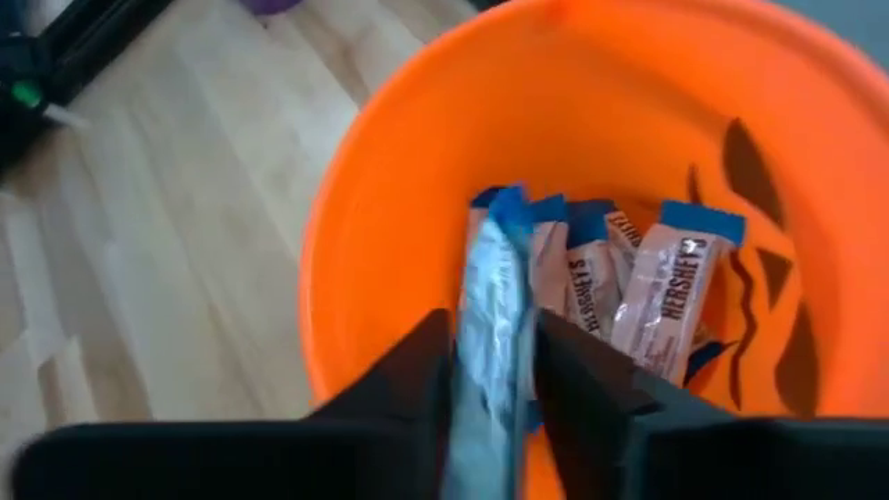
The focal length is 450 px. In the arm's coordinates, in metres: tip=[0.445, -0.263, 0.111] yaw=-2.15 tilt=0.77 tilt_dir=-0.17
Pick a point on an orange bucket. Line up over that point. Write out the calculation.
Orange bucket: at (634, 102)
Going straight down, the gripper lands at: (496, 326)
Gap right in the image ≈ 0.041 m
Gap up in the image ≈ 0.077 m
Image right, in the arm's axes = (cos(yaw), sin(yaw)) = (cos(-2.15), sin(-2.15)) = (-0.547, -0.837)
Image up, in the arm's axes = (-sin(yaw), cos(yaw)) = (0.837, -0.547)
Move = gap right × image right + gap up × image up = 0.041 × (-0.547, -0.837) + 0.077 × (0.837, -0.547) = (0.042, -0.076) m
New position = tip + move = (0.445, -0.263) + (0.042, -0.076) = (0.487, -0.339) m
Distance to move = √(0.042² + (-0.076)²) = 0.087 m
Lined up already (within 0.02 m)? 0.087 ≥ 0.02, so no
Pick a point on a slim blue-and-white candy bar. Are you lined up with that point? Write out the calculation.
Slim blue-and-white candy bar: at (696, 231)
Going straight down, the gripper lands at: (496, 326)
Gap right in the image ≈ 0.058 m
Gap up in the image ≈ 0.041 m
Image right, in the arm's axes = (cos(yaw), sin(yaw)) = (cos(-2.15), sin(-2.15)) = (-0.547, -0.837)
Image up, in the arm's axes = (-sin(yaw), cos(yaw)) = (0.837, -0.547)
Move = gap right × image right + gap up × image up = 0.058 × (-0.547, -0.837) + 0.041 × (0.837, -0.547) = (0.003, -0.071) m
New position = tip + move = (0.445, -0.263) + (0.003, -0.071) = (0.448, -0.334) m
Distance to move = √(0.003² + (-0.071)²) = 0.071 m
Lined up (within 0.02 m)? 0.071 ≥ 0.02, so no
